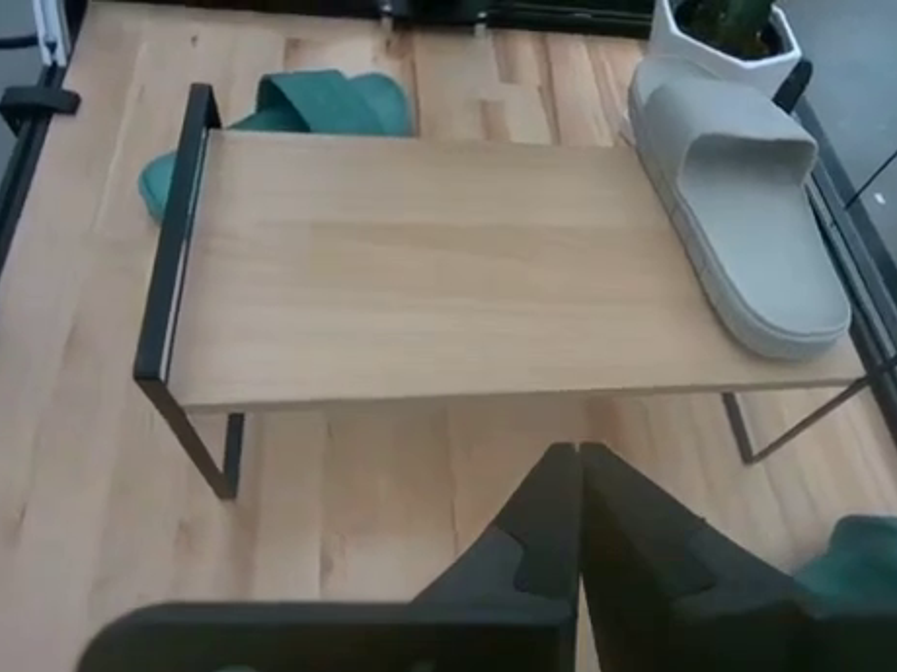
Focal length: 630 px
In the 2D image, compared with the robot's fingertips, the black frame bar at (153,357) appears higher.
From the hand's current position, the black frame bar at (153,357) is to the left.
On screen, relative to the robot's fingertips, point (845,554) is lower.
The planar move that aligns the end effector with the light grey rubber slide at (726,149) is 121 millimetres right and 37 millimetres up.
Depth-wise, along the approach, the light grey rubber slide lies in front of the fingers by 337 millimetres.
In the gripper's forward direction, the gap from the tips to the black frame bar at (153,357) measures 169 millimetres.
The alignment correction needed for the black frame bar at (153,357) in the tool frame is 179 millimetres left and 45 millimetres down.
